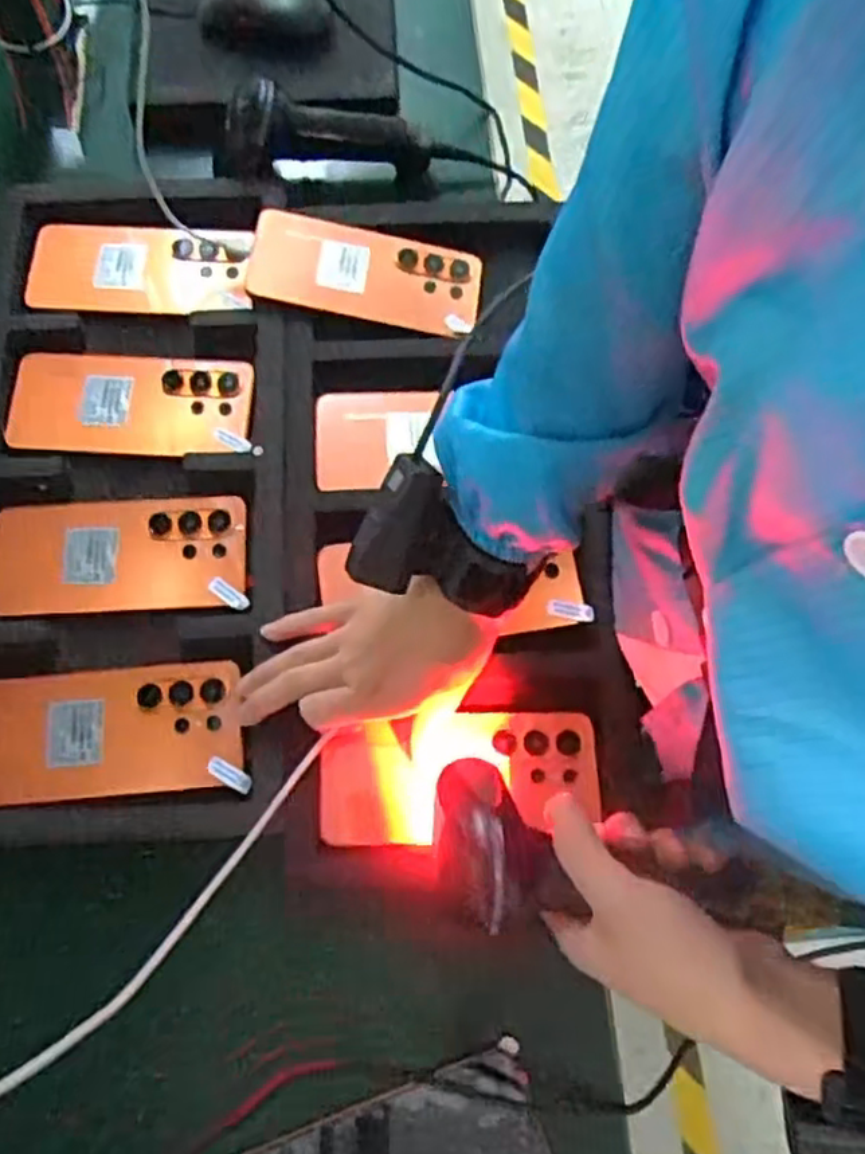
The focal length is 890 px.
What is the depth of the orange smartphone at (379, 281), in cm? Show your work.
Edges: (251, 249), (479, 302)
Real size across the view ≈ 17.4 cm
Size in pixels = sqrt((479 - 251)^2 + (302 - 249)^2) = 234 px
Distance = focal length * real size / size in pixels = 890 * 17.4 / 234 = 66.2 cm
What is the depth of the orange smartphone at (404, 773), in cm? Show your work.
Edges: (318, 798), (595, 746)
Real size across the view ≈ 17.4 cm
Size in pixels = sqrt((595 - 318)^2 + (798 - 746)^2) = 282 px
Distance = focal length * real size / size in pixels = 890 * 17.4 / 282 = 54.9 cm
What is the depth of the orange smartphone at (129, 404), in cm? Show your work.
Edges: (9, 401), (250, 412)
Real size across the view ≈ 17.2 cm
Size in pixels = sqrt((250 - 9)^2 + (412 - 401)^2) = 241 px
Distance = focal length * real size / size in pixels = 890 * 17.2 / 241 = 63.5 cm
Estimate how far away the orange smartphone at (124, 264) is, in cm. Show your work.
Edges: (29, 267), (246, 274)
Real size across the view ≈ 16.5 cm
Size in pixels = sqrt((246 - 29)^2 + (274 - 267)^2) = 217 px
Distance = focal length * real size / size in pixels = 890 * 16.5 / 217 = 67.7 cm
